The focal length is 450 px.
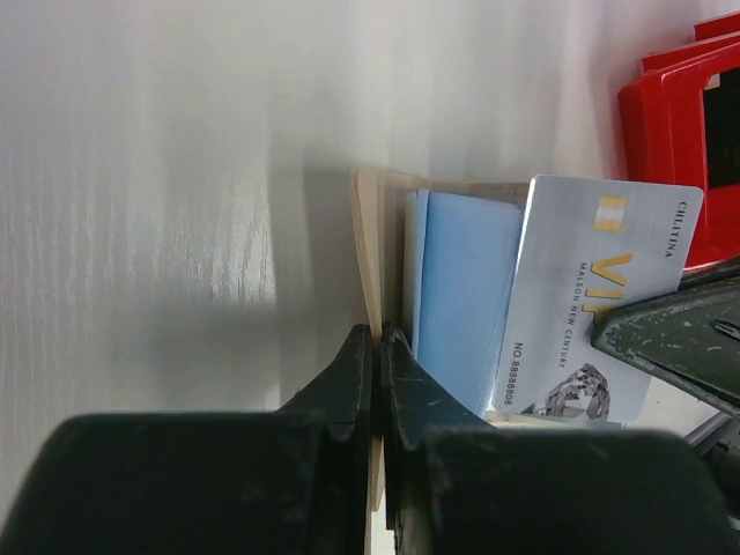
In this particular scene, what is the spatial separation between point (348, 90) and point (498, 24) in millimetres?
89

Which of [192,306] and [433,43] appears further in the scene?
[433,43]

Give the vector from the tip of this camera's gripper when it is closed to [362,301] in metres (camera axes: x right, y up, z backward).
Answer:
(-0.006, 0.011, -0.014)

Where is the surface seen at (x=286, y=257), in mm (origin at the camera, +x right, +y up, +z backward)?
(-28, 7, -142)

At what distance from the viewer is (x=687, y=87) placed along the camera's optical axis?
23.2 cm

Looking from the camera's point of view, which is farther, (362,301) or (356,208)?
(362,301)

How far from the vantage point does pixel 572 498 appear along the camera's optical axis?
1.17 inches

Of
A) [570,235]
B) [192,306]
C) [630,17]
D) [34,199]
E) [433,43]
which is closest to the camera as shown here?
[34,199]

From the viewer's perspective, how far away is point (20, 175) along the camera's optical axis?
98 millimetres

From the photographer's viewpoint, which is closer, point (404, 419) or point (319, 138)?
point (404, 419)

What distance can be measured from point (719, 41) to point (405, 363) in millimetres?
285

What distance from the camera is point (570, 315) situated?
0.152 metres

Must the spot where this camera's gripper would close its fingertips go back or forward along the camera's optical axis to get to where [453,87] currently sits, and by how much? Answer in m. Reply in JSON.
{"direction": "forward", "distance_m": 0.030}

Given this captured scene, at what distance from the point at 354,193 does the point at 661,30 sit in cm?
28.2

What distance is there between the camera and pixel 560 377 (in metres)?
0.158

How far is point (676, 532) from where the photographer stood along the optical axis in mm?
28

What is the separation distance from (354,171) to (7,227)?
0.294 ft

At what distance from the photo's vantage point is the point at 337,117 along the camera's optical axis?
0.484ft

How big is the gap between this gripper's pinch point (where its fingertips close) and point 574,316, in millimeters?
66

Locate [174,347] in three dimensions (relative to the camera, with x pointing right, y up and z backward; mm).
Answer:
(-55, -19, -123)

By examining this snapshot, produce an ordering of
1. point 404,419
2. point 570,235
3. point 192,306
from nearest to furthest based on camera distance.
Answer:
point 404,419, point 192,306, point 570,235

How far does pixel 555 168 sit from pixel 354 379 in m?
0.186

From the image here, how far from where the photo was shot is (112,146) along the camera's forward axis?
4.28 inches

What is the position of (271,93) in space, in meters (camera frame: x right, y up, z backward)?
(-0.031, 0.055, -0.132)

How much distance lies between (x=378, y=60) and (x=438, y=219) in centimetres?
6.1

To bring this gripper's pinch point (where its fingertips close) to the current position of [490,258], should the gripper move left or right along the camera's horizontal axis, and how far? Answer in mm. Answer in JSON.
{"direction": "right", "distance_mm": 36}

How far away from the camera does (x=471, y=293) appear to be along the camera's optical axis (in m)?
0.147
